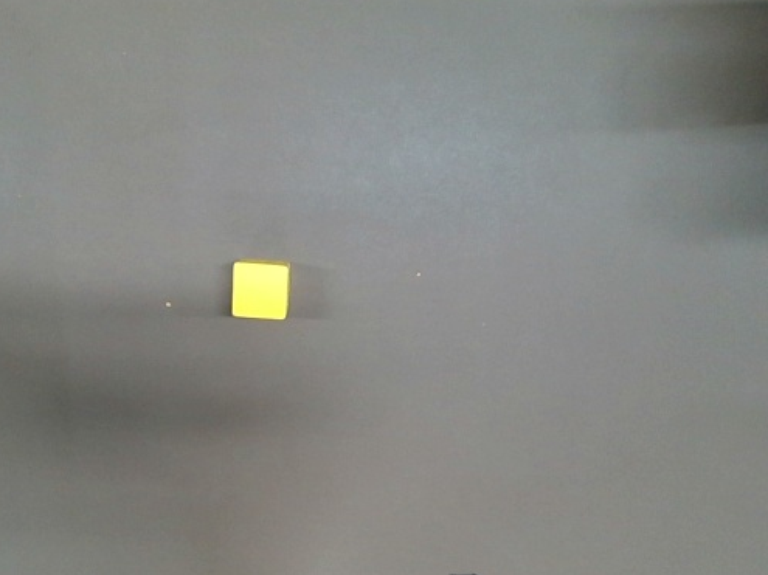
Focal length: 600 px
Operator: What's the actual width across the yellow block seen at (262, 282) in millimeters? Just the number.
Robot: 51
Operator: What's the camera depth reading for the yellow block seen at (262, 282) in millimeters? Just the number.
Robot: 539
